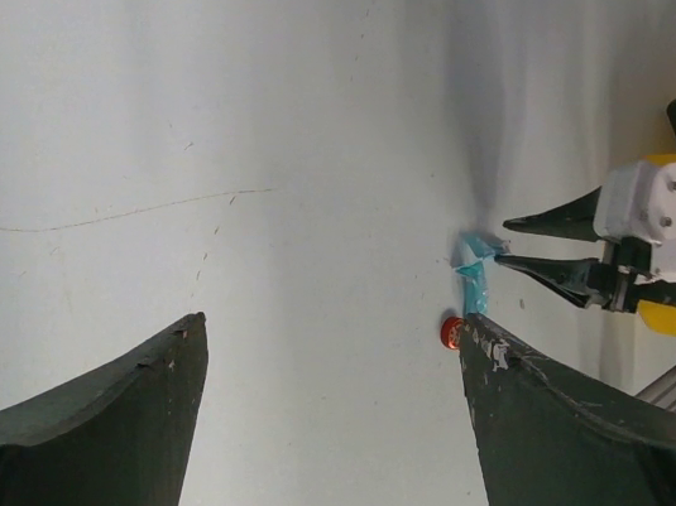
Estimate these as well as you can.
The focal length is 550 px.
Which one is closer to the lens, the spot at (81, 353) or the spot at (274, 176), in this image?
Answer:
The spot at (81, 353)
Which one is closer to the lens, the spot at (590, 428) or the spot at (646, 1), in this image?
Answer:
The spot at (590, 428)
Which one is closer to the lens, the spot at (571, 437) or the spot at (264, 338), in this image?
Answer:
The spot at (571, 437)
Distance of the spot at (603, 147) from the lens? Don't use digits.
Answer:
Fifty-eight centimetres
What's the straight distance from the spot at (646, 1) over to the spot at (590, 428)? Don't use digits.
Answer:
Seventy-one centimetres
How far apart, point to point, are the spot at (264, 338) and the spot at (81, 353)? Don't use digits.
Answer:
Ten centimetres
